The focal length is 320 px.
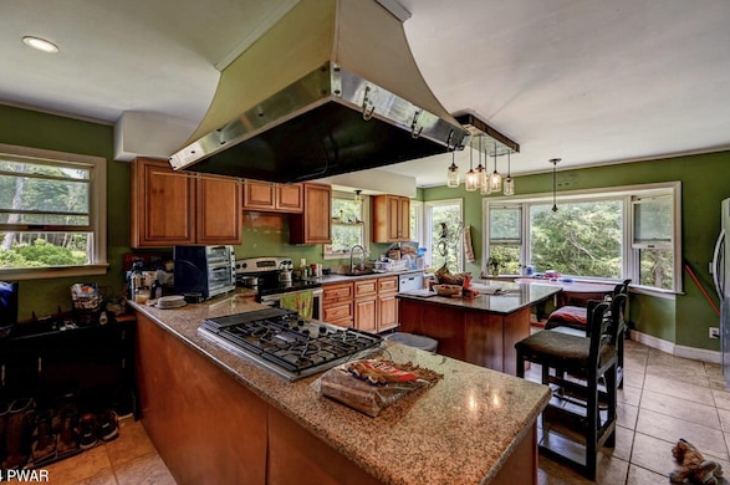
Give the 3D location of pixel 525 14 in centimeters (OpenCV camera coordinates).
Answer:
(74, -105, 149)

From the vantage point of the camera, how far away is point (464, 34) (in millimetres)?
1644

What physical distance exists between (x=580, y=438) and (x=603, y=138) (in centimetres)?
286

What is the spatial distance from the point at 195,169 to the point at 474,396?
1.75 m

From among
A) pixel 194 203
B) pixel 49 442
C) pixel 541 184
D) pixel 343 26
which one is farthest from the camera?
pixel 541 184

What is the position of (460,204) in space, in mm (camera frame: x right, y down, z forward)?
(1743, -703, 5991)

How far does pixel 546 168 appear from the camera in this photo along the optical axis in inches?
193

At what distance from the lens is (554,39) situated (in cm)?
169

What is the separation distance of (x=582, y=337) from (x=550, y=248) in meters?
3.15

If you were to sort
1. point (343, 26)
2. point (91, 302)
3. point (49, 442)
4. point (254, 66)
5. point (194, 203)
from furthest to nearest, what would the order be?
point (194, 203), point (91, 302), point (49, 442), point (254, 66), point (343, 26)

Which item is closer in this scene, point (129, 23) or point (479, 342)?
point (129, 23)

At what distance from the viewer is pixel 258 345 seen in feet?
4.61

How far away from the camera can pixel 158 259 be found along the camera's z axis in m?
2.99

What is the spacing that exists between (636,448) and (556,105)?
2.50m

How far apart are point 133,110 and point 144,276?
138 cm

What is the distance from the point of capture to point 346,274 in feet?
15.8

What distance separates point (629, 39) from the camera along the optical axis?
1.71 meters

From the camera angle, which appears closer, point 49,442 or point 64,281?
point 49,442

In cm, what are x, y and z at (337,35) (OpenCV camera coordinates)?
(-9, -69, 105)

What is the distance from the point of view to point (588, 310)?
8.08 feet

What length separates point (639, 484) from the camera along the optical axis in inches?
77.3

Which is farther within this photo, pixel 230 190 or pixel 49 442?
pixel 230 190

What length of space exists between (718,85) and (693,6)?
1201 millimetres
